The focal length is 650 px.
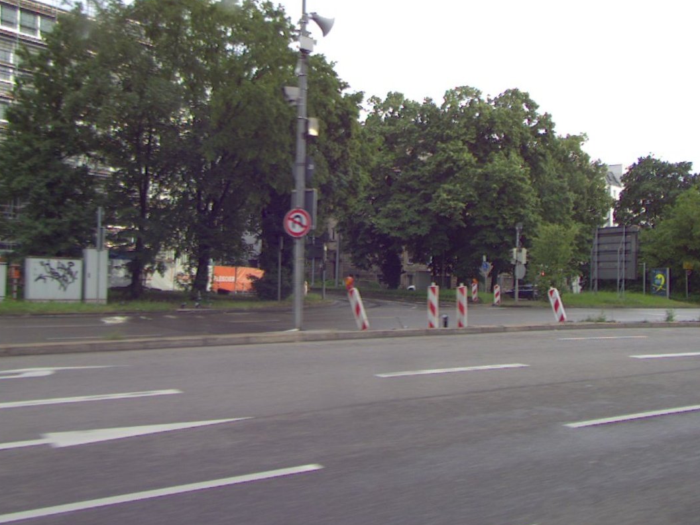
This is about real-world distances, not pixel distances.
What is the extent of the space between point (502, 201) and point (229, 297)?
26727 millimetres

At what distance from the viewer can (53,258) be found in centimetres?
2537

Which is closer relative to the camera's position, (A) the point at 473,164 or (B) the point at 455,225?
(A) the point at 473,164

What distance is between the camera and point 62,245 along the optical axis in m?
26.0

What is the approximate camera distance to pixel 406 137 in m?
54.8

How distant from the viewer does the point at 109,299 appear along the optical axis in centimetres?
2620

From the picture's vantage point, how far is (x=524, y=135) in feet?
183

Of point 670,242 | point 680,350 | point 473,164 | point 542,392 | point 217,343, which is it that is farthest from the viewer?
point 670,242

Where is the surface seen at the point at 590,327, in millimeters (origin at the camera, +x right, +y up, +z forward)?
(6061, -1590, 17348)

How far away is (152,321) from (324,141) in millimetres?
14809

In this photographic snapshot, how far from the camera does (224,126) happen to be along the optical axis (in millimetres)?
26905

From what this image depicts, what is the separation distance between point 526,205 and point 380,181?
478 inches

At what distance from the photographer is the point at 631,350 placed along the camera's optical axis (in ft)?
40.7

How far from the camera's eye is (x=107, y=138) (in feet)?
93.7

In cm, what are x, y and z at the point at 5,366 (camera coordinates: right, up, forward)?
(-464, -135, 834)

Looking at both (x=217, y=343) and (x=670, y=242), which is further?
(x=670, y=242)

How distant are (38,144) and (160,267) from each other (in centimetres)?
1105

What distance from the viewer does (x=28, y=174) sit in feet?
86.7

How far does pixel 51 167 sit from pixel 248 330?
18.5m

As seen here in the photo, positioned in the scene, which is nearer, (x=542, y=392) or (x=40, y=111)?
(x=542, y=392)

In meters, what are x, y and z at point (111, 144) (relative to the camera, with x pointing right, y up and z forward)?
(-11.51, 5.49, 30.45)

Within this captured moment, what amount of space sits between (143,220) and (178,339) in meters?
17.1

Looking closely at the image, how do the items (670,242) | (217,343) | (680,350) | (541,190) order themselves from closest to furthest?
(217,343) → (680,350) → (541,190) → (670,242)
